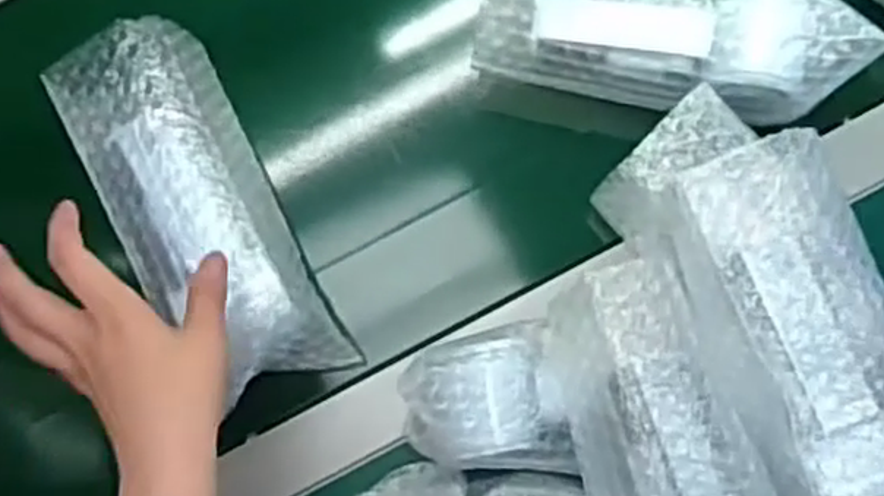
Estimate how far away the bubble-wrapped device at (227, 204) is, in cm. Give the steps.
Opposite edges: (118, 19), (300, 371)
Physical size ≈ 21.7 cm
Size in the image = sqrt((300 - 118)^2 + (371 - 19)^2) = 396 px
Focal length ≈ 1000 px
Distance from the camera = focal length * physical size / size in the image = 1000 * 21.7 / 396 = 54.8 cm
